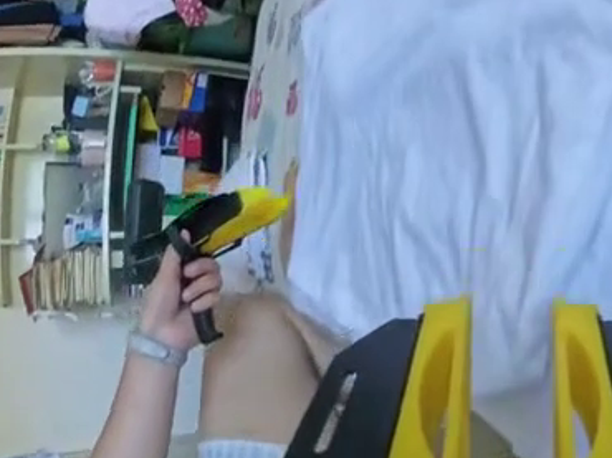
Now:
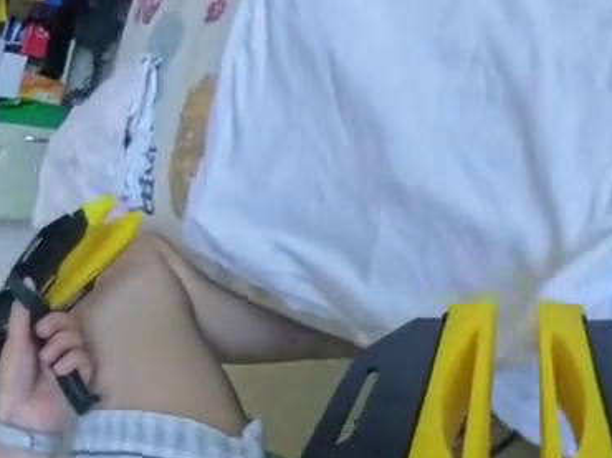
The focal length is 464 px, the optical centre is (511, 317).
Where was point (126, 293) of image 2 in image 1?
[251, 347]
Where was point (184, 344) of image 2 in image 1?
[303, 386]
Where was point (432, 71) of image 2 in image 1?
[414, 113]
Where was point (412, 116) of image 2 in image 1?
[405, 160]
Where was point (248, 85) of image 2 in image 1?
[311, 157]
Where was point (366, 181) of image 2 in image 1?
[383, 227]
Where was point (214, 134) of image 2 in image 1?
[298, 207]
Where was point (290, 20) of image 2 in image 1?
[329, 94]
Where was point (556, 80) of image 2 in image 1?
[500, 88]
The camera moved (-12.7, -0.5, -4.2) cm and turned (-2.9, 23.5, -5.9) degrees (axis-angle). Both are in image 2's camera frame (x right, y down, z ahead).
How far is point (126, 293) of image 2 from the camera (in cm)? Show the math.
Match in image 1: (251, 347)
Lens distortion: too large to triangulate
Depth ≈ 46.9 cm
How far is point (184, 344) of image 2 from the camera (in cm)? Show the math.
Match in image 1: (303, 386)
Lens distortion: too large to triangulate
Depth ≈ 49.1 cm
